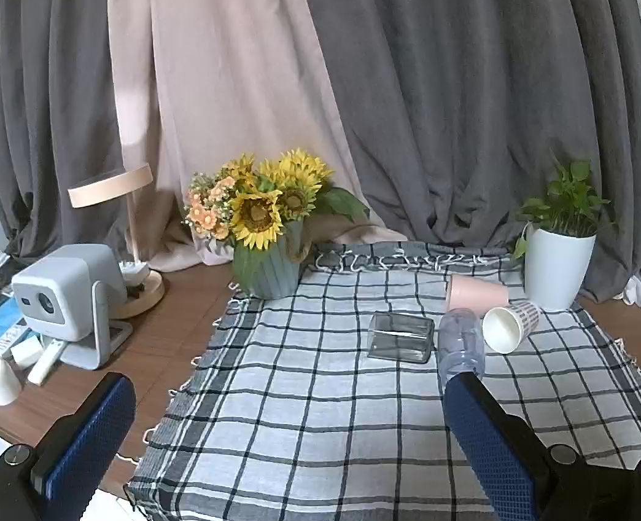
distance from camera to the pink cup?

592 mm

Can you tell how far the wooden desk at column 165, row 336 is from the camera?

637 mm

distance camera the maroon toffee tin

no maroon toffee tin in this image

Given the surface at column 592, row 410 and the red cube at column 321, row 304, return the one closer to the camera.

no red cube visible

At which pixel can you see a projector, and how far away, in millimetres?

column 67, row 302, 475 mm

